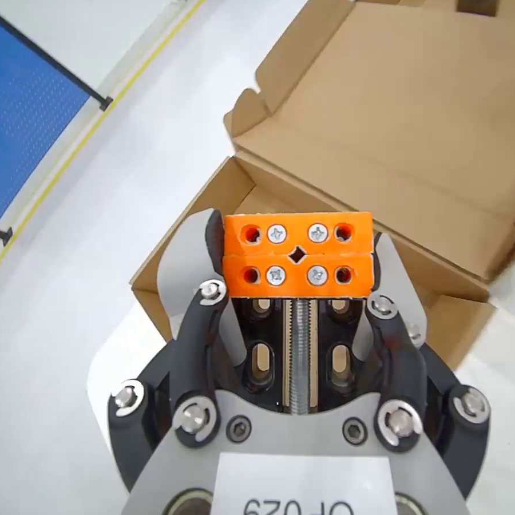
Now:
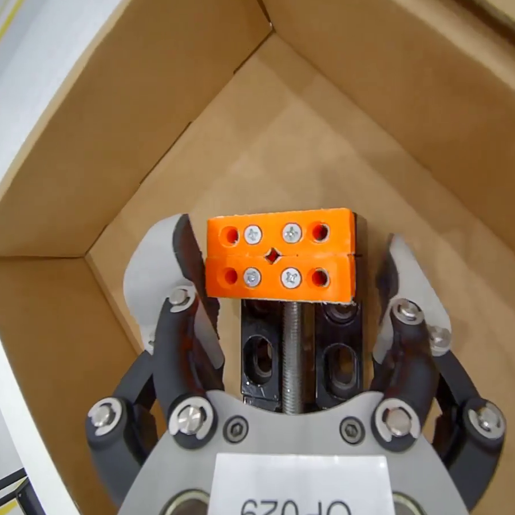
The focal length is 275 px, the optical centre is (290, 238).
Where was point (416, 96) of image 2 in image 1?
[294, 195]
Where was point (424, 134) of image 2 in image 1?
[303, 205]
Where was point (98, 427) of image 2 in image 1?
on the gripper
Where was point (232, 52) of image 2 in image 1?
[238, 192]
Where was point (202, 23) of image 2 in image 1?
[227, 185]
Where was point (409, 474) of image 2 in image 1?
on the gripper
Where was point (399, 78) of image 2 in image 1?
[288, 191]
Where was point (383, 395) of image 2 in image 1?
on the gripper
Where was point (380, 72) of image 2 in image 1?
[284, 190]
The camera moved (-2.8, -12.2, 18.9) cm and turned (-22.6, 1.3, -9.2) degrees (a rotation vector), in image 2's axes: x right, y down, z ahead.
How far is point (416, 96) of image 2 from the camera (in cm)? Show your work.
In image 1: (294, 195)
Lens distortion: small
Corrected for the turn = (294, 195) rotated by (22.6, -1.3, 9.2) degrees = (305, 71)
Parallax in x = 305 - 416 = -111 px
Pixels from centre = 305 - 290 = 15 px
Depth = (focal length * move right - pixels from centre * move ahead) / parallax = (275 * (-2.8) - 15 * 18.9) / (-111) = (-770 - 283.5) / (-111) = -1053.5 / (-111) = 9.5 cm
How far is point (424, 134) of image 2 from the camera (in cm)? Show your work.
In image 1: (303, 205)
Lens distortion: small
Corrected for the turn = (303, 205) rotated by (22.6, -1.3, 9.2) degrees = (313, 86)
Parallax in x = 313 - 424 = -111 px
Pixels from centre = 313 - 290 = 23 px
Depth = (focal length * move right - pixels from centre * move ahead) / parallax = (275 * (-2.8) - 23 * 18.9) / (-111) = (-770 - 434.7) / (-111) = -1204.7 / (-111) = 10.9 cm
